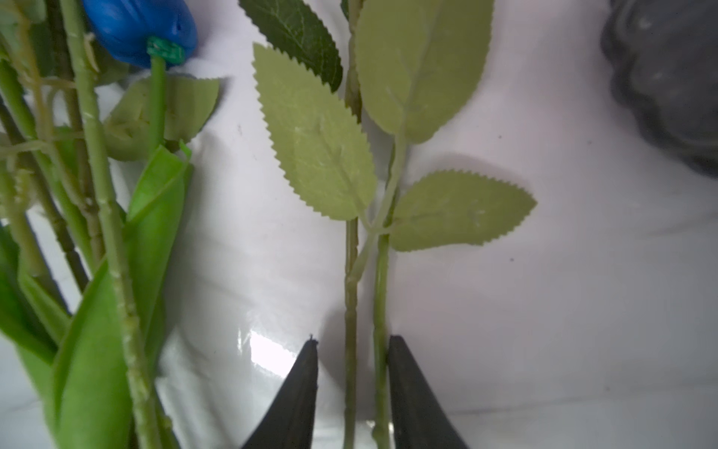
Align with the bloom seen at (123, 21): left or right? Hmm, left.
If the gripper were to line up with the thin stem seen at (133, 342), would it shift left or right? The answer is left.
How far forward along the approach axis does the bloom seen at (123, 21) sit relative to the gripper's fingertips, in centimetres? 4.1 cm from the fingertips.
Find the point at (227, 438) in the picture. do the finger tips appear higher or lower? The finger tips are higher in the picture.
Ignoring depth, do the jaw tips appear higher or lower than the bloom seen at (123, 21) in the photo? In the photo, the jaw tips appear lower than the bloom seen at (123, 21).
